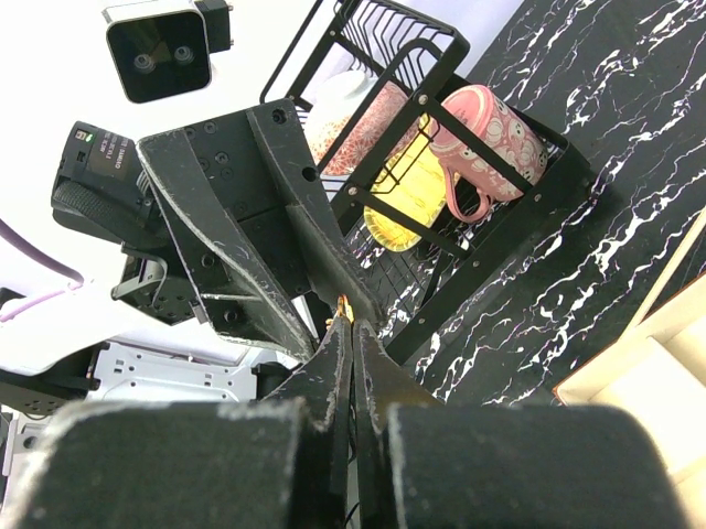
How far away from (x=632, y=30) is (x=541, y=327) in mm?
362

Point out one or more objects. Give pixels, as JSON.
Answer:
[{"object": "pink mug", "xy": [485, 138]}]

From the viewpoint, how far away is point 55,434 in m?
0.03

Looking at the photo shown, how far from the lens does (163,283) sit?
1.003ft

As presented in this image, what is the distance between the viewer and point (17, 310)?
381mm

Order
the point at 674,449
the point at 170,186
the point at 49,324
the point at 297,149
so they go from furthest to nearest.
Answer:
the point at 49,324, the point at 674,449, the point at 297,149, the point at 170,186

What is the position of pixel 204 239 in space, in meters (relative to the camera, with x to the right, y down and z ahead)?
(-0.063, -0.012, 0.178)

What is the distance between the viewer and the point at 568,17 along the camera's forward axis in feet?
1.89

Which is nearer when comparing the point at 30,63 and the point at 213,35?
the point at 213,35

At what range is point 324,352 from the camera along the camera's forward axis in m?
0.11

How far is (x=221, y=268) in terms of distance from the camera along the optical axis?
0.21 metres

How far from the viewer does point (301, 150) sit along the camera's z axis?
208 millimetres

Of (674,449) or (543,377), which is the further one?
(543,377)

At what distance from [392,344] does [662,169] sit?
339mm

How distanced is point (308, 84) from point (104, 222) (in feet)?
1.27

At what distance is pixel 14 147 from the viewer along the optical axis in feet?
2.00

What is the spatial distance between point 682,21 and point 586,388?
400mm

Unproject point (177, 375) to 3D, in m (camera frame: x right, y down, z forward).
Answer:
(-0.226, 0.133, 0.539)
